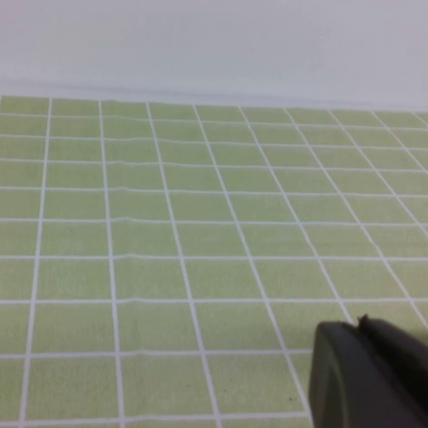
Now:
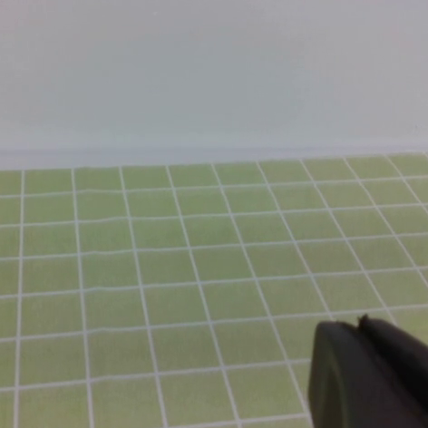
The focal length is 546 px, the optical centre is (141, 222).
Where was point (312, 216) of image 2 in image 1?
[343, 153]
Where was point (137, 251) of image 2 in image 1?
[164, 167]
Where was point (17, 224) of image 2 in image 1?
[44, 138]
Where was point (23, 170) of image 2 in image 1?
[50, 98]
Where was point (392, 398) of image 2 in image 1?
on the gripper
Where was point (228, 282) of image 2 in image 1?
[258, 197]
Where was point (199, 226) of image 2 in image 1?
[227, 153]
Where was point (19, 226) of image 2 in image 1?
[45, 140]
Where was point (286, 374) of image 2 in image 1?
[320, 271]
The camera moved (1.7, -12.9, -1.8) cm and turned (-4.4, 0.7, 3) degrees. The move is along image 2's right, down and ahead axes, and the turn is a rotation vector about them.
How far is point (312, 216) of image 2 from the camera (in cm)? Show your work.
Match in image 1: (343, 153)
Lens distortion: small
With the camera's turn undone = (343, 153) rotated by (4.4, -0.7, -3) degrees = (333, 100)
Parallax in y = 100 - 216 = -116 px
Pixels from centre = 100 - 222 = -122 px
Depth = (focal length * move down - pixels from centre * move ahead) / parallax = (546 * (-12.9) - (-122) * (-1.8)) / (-116) = (-7043.4 - 219.6) / (-116) = -7263 / (-116) = 62.6 cm
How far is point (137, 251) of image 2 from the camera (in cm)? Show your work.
Match in image 1: (164, 167)
Lens distortion: small
With the camera's turn undone = (164, 167) rotated by (4.4, -0.7, -3) degrees = (153, 123)
Parallax in y = 123 - 251 = -128 px
Pixels from centre = 123 - 222 = -99 px
Depth = (focal length * move down - pixels from centre * move ahead) / parallax = (546 * (-12.9) - (-99) * (-1.8)) / (-128) = (-7043.4 - 178.2) / (-128) = -7221.6 / (-128) = 56.4 cm
